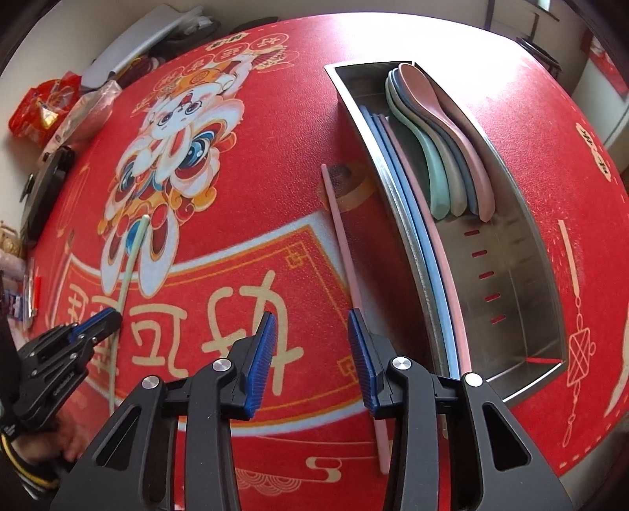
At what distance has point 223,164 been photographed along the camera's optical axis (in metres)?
0.20

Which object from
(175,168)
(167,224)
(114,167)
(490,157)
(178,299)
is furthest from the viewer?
(114,167)

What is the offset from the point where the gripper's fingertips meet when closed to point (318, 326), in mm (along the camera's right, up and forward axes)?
(4, -4, 19)

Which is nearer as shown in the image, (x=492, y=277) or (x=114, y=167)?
(x=492, y=277)

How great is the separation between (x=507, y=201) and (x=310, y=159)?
15.4cm

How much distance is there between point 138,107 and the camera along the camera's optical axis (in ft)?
1.02

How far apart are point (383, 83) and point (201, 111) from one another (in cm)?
21.8

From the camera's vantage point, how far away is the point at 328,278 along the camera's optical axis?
15.5cm

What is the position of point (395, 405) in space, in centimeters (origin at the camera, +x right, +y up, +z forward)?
(2.7, -4.5, 6.3)

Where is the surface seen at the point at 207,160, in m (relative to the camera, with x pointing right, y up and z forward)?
(-0.100, 0.098, 0.209)

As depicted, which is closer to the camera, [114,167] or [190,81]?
[114,167]

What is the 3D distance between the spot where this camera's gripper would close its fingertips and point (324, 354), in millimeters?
26

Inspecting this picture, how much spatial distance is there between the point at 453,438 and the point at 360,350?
0.05m

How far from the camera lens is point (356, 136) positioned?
185 millimetres

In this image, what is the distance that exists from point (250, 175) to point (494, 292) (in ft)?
0.69

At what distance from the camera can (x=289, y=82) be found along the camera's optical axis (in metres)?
0.23

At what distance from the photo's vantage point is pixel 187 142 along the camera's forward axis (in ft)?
0.74

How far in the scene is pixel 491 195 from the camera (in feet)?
0.42

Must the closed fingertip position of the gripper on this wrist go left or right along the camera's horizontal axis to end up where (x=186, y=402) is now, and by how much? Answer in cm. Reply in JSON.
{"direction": "left", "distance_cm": 4.2}

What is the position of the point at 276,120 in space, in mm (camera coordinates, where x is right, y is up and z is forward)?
(-33, 138, 209)

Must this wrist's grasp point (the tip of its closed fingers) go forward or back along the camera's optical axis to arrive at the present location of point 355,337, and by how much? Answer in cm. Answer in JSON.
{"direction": "back", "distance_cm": 3.2}

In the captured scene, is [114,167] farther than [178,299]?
Yes

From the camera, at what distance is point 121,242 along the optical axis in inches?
8.05

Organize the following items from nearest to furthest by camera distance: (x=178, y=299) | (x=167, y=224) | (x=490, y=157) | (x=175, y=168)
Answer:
1. (x=490, y=157)
2. (x=178, y=299)
3. (x=167, y=224)
4. (x=175, y=168)

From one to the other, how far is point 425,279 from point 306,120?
180 millimetres

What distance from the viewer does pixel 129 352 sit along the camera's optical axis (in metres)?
0.17

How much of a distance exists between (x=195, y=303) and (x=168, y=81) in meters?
0.46
